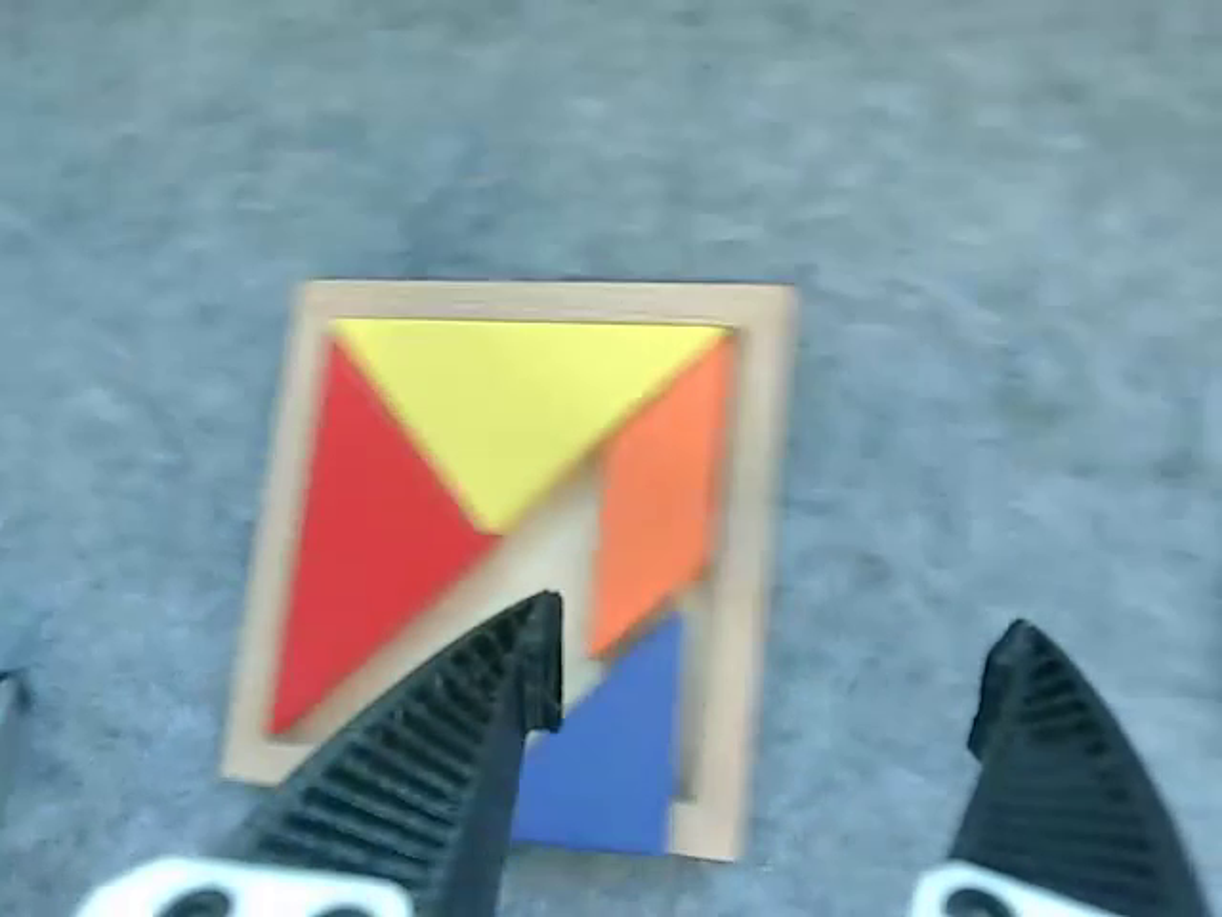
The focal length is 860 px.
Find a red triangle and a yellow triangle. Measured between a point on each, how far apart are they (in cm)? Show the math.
Red triangle: at (363, 537), depth ≈ 19.9 cm
Yellow triangle: at (514, 400), depth ≈ 19.7 cm
Offset in the image plane ≈ 4.7 cm
Depth offset = 19.9 − 19.7 = 0.2 cm
Distance = √(offset in the image plane² + depth offset²) = √(4.7² + 0.2²) = 4.7 cm
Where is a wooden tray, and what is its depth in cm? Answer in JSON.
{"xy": [547, 298], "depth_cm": 20.1}
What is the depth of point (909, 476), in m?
0.184
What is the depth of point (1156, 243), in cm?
18.0
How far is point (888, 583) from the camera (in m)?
0.182
